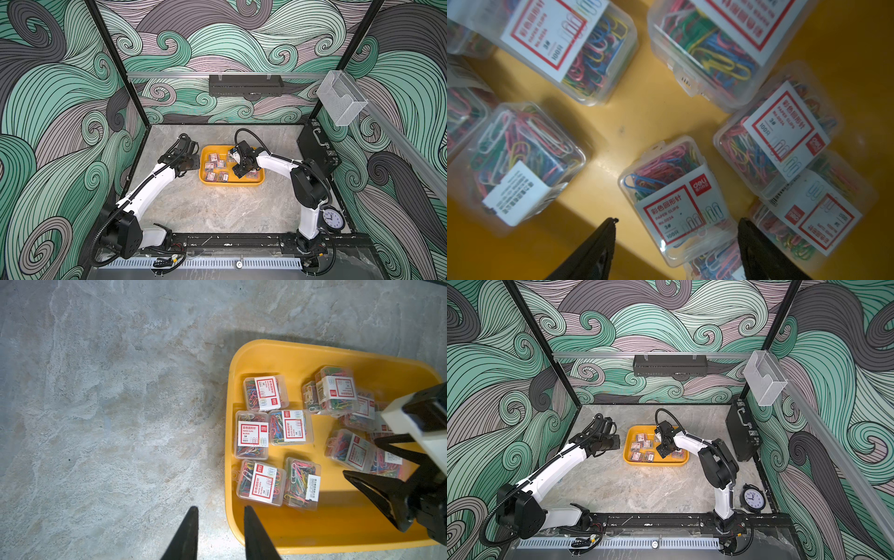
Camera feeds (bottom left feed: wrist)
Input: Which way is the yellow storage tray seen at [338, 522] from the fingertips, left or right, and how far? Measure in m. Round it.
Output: Right: 0.18 m.
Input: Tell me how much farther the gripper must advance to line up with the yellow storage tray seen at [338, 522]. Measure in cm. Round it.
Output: 9 cm.
